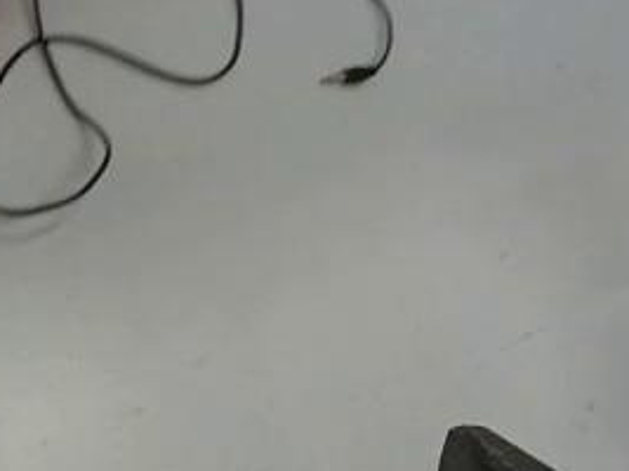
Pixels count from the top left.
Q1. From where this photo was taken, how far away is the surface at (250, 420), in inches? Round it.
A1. 15

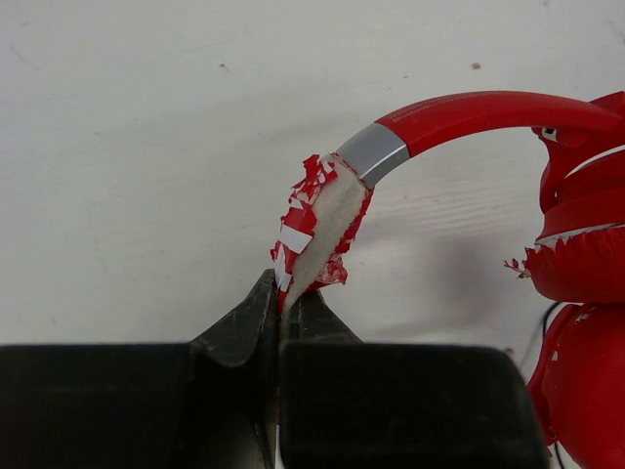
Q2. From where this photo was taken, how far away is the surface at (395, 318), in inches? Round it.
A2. 11

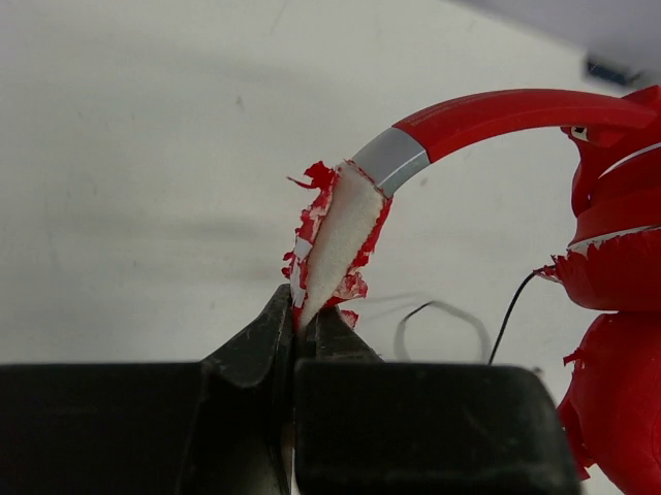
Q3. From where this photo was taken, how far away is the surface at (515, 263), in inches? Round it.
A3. 18

